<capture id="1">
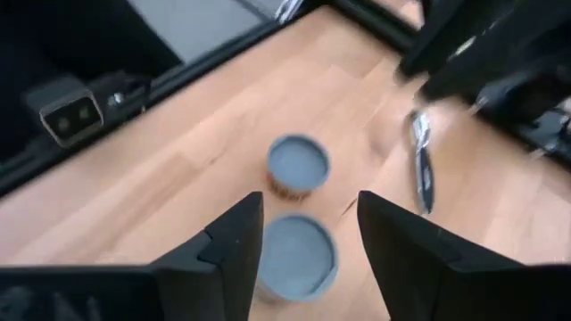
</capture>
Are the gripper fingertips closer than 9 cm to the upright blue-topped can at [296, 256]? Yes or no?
No

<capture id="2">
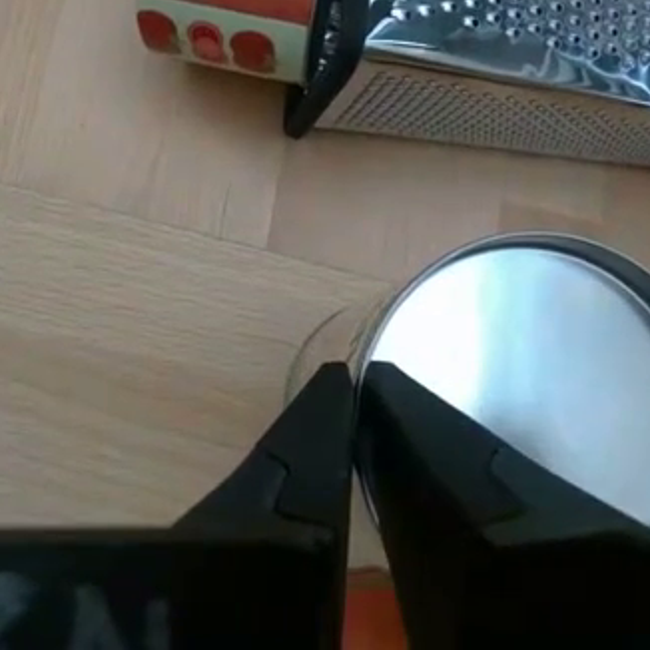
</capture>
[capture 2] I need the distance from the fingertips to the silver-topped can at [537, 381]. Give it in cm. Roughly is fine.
Around 3 cm

